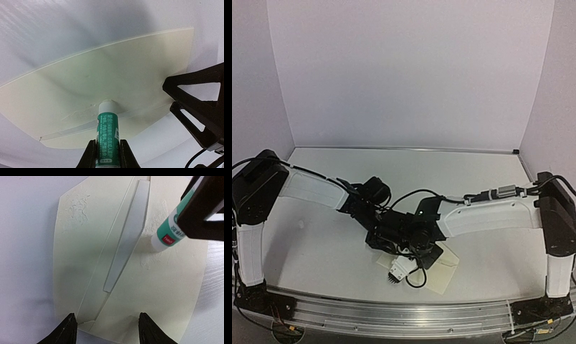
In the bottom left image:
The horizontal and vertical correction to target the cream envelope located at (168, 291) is 0.055 m to the right and 0.018 m up.
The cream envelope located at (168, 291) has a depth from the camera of 0.097 m.
